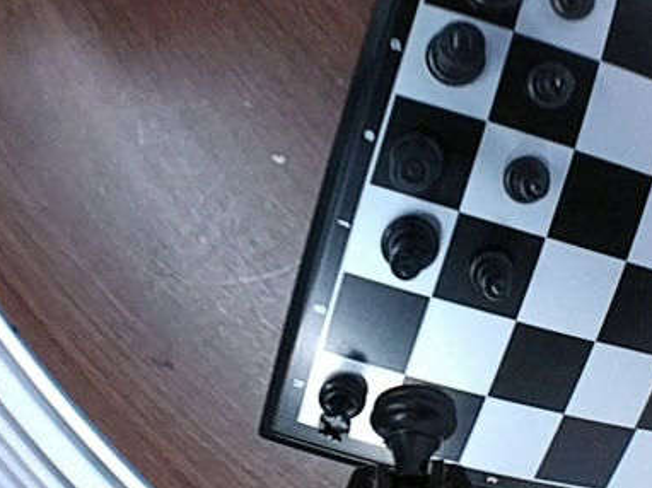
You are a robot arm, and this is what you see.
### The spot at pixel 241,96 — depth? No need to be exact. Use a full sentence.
The range from the camera to the spot at pixel 241,96 is 21 cm.

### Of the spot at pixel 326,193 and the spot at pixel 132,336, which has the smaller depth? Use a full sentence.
Comparing how far the spot at pixel 326,193 and the spot at pixel 132,336 are from the camera, the nearer is the spot at pixel 326,193.

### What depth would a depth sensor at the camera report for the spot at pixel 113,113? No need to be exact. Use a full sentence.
The picture puts the spot at pixel 113,113 at a depth of 22 cm.

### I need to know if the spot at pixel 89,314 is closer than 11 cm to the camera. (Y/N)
N

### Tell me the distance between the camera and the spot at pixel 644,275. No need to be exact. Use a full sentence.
Measured from the camera, the spot at pixel 644,275 is 18 cm away.

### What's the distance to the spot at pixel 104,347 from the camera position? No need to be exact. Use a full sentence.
Measured from the camera, the spot at pixel 104,347 is 24 cm away.

